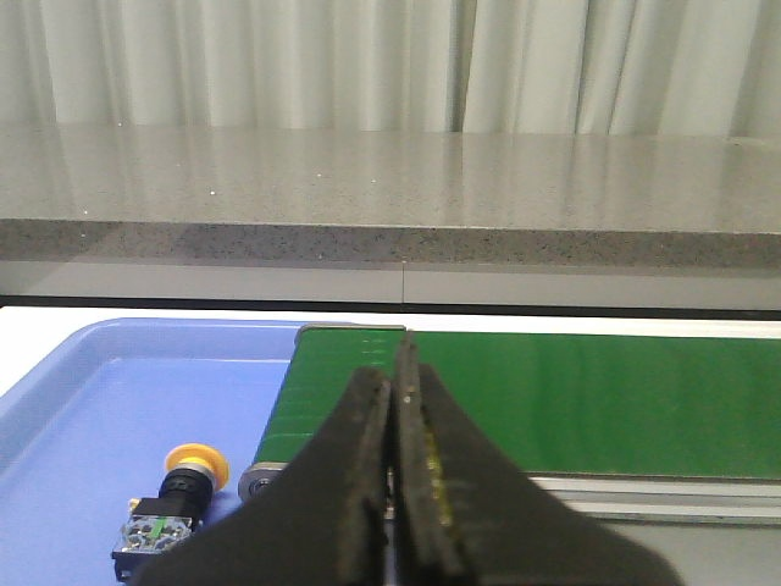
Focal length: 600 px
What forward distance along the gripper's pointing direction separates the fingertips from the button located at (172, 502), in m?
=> 0.171 metres.
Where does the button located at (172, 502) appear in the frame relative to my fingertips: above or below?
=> Below.
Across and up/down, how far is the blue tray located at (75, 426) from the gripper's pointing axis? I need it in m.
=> Left by 0.218 metres, then down by 0.182 metres.
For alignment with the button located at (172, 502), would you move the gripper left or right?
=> Left.
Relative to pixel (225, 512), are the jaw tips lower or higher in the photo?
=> Higher.
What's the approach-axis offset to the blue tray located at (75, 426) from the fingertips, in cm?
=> 26.7 centimetres.
